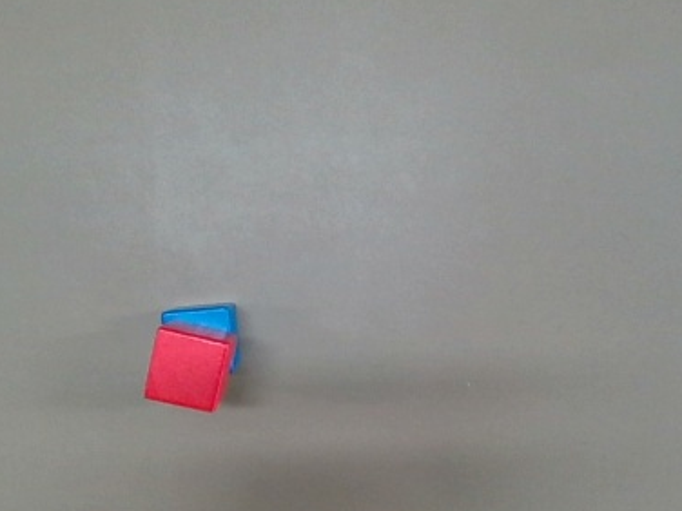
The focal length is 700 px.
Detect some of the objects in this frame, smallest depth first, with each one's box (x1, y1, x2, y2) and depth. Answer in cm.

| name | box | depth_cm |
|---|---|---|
| red cube | [145, 324, 236, 413] | 46.3 |
| blue cube | [161, 303, 239, 371] | 51.5 |

